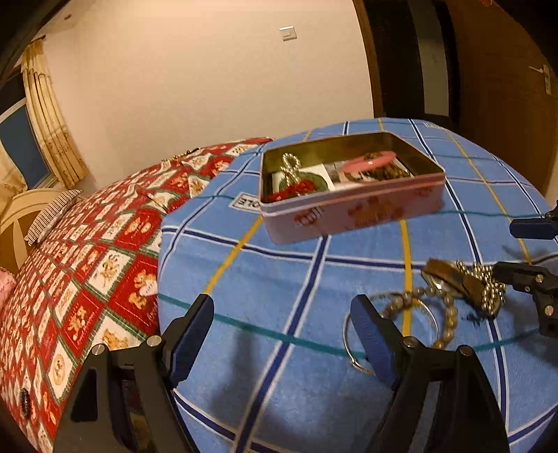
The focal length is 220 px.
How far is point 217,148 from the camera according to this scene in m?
0.535

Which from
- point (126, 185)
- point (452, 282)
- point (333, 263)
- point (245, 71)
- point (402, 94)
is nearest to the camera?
point (452, 282)

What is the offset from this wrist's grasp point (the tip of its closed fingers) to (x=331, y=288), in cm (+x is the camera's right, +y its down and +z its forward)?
(3.9, 0.2, 2.9)

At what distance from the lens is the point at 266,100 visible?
46.87 inches

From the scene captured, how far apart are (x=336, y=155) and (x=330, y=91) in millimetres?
1136

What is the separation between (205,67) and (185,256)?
4.979 ft

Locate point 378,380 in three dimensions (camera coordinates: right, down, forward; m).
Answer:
(0.057, 0.083, 0.097)

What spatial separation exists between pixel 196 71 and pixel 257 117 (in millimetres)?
590

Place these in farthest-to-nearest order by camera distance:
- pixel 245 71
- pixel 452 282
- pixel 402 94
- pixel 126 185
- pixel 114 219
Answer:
pixel 402 94, pixel 245 71, pixel 126 185, pixel 114 219, pixel 452 282

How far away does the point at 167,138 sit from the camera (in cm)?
148.2

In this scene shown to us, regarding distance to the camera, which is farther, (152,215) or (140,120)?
(140,120)

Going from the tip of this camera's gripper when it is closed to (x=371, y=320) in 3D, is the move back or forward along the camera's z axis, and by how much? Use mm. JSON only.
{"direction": "back", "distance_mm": 44}

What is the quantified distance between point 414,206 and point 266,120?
1376 millimetres

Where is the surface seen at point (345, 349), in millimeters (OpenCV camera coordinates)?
(41, 70, 120)

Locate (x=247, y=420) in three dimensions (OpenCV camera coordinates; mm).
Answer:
(-20, 105, 91)

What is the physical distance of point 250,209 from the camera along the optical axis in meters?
0.260

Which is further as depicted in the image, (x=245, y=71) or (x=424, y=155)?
(x=245, y=71)

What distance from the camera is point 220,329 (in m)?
0.144

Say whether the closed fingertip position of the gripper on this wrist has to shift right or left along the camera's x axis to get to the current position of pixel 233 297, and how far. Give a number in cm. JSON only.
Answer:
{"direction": "left", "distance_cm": 3.8}

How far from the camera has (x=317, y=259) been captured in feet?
0.604

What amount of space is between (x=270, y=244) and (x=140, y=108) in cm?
195.7

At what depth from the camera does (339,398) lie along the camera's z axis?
9.4 cm

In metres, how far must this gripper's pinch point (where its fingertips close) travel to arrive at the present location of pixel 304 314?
0.029

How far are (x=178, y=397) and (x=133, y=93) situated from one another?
2.090m

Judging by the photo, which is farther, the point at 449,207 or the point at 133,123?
the point at 133,123

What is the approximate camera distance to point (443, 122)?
2.093m

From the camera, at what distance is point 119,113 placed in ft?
4.274
